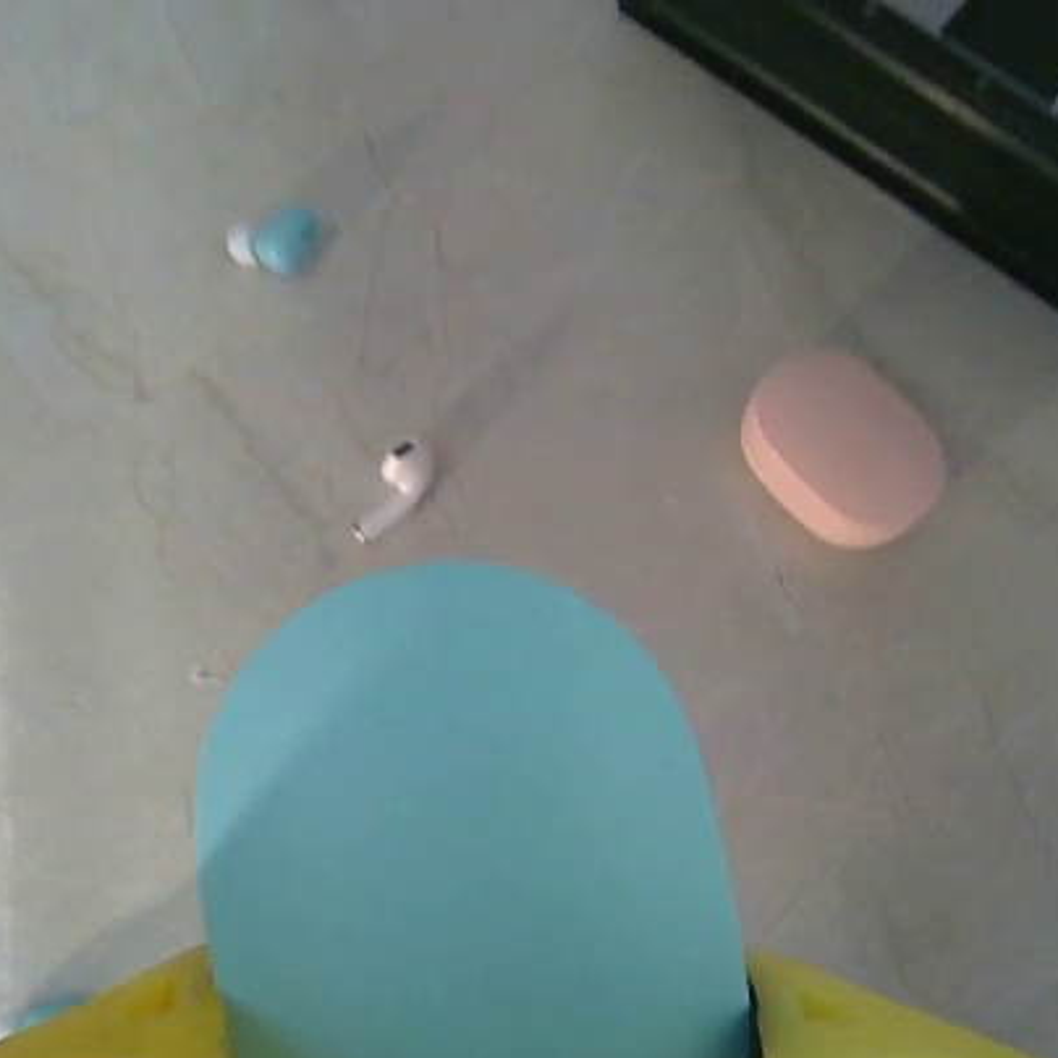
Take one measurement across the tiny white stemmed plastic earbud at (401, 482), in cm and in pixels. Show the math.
True span ≈ 2.9 cm
Edges: (379, 534), (419, 443)
Span in the image = √((419 - 379)² + (534 - 443)²) = 99 px
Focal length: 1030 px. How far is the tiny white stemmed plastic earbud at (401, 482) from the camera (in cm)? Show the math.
Depth = focal length × true span / span in the image = 1030 × 2.9 / 99 = 30.2 cm
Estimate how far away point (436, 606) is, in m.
0.080
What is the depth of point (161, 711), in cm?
28.5
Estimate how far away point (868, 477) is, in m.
0.283
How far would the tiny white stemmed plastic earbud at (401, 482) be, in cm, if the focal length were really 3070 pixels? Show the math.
Depth = focal length × true span / span in the image = 3070 × 2.9 / 99 = 89.9 cm
